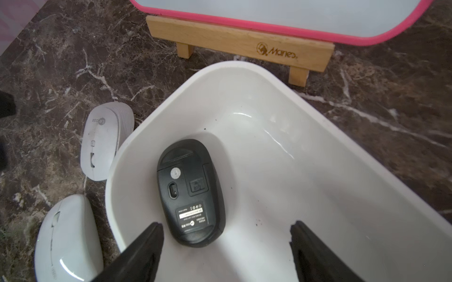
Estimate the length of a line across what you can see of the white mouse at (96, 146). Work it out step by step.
Real size ~ 9.6 cm
Opposite edges: (83, 172), (121, 102)
Apparent size = sqrt((121 - 83)**2 + (172 - 102)**2) = 80 px
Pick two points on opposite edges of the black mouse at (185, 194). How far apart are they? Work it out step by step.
Real size ~ 5.8 cm
Opposite edges: (161, 200), (220, 187)
Apparent size = sqrt((220 - 161)**2 + (200 - 187)**2) = 60 px
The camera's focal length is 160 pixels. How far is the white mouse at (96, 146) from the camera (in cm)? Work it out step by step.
Distance from the camera = focal length * real size / apparent size = 160 * 9.6 / 80 = 19.2 cm
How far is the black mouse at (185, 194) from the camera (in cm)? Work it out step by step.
Distance from the camera = focal length * real size / apparent size = 160 * 5.8 / 60 = 15.5 cm
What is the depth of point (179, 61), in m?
0.232
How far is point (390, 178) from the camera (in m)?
0.096
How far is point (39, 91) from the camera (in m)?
0.282
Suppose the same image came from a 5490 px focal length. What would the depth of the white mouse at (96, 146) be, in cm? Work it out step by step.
Distance from the camera = focal length * real size / apparent size = 5490 * 9.6 / 80 = 658.8 cm
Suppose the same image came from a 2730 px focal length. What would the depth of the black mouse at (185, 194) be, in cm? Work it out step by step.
Distance from the camera = focal length * real size / apparent size = 2730 * 5.8 / 60 = 263.9 cm
